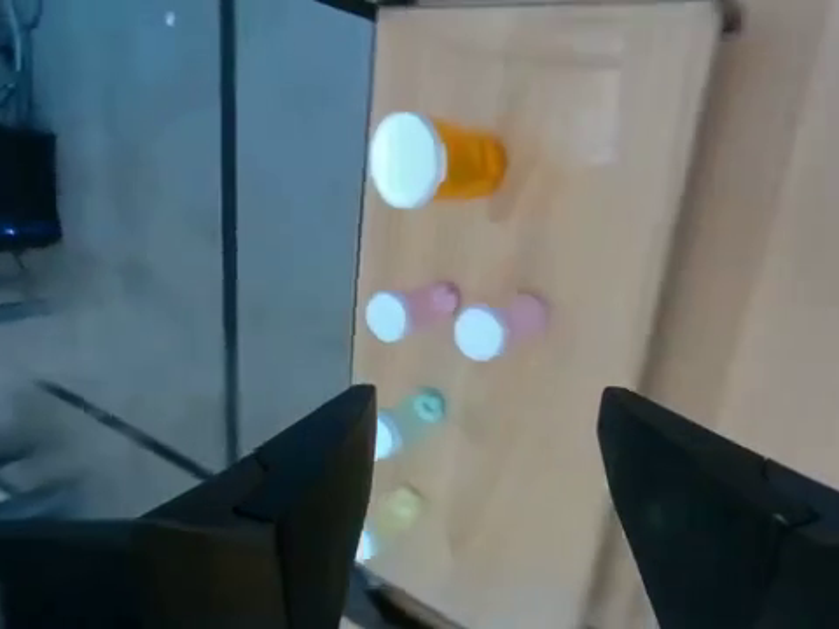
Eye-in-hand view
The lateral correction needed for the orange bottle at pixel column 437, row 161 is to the left.
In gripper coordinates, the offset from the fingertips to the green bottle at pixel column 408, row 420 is 3 centimeters to the left, 13 centimeters down and 22 centimeters forward.
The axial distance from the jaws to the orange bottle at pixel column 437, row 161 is 18 centimeters.
